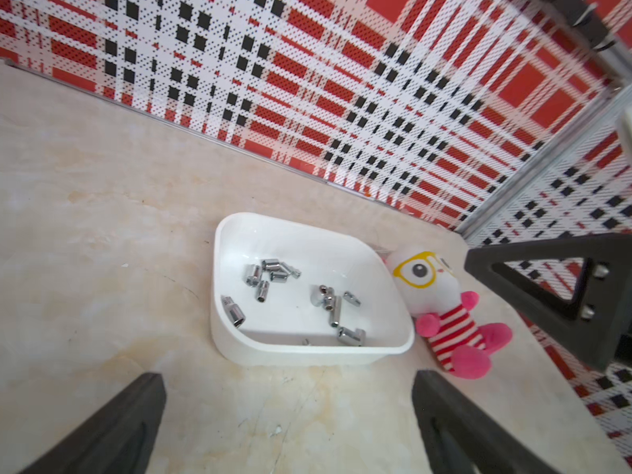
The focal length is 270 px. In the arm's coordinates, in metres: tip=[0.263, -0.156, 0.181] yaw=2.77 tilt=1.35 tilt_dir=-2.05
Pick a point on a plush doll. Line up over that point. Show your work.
Plush doll: pixel (465, 343)
Where the gripper would land: below the picture
Offset right in the picture ≈ 0.326 m
Offset up in the picture ≈ 0.145 m
Picture right, in the arm's axes = (cos(yaw), sin(yaw)) = (cos(2.77), sin(2.77)) = (-0.932, 0.363)
Picture up, in the arm's axes = (-sin(yaw), cos(yaw)) = (-0.363, -0.932)
Move = offset right * picture right + offset up * picture up = 0.326 * (-0.932, 0.363) + 0.145 * (-0.363, -0.932) = (-0.356, -0.017) m
New position = tip + move = (0.263, -0.156) + (-0.356, -0.017) = (-0.093, -0.173) m
Length of the move = sqrt((-0.356)^2 + (-0.017)^2) = 0.356 m
Lined up to begin with (within 0.02 m)? 0.356 >= 0.02, so no
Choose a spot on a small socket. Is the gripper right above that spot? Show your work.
Small socket: pixel (263, 285)
Where the gripper would land: below the picture
Offset right in the picture ≈ 0.045 m
Offset up in the picture ≈ 0.180 m
Picture right, in the arm's axes = (cos(yaw), sin(yaw)) = (cos(2.77), sin(2.77)) = (-0.932, 0.363)
Picture up, in the arm's axes = (-sin(yaw), cos(yaw)) = (-0.363, -0.932)
Move = offset right * picture right + offset up * picture up = 0.045 * (-0.932, 0.363) + 0.180 * (-0.363, -0.932) = (-0.107, -0.151) m
New position = tip + move = (0.263, -0.156) + (-0.107, -0.151) = (0.156, -0.307) m
Length of the move = sqrt((-0.107)^2 + (-0.151)^2) = 0.185 m
Lined up (within 0.02 m)? 0.185 >= 0.02, so no
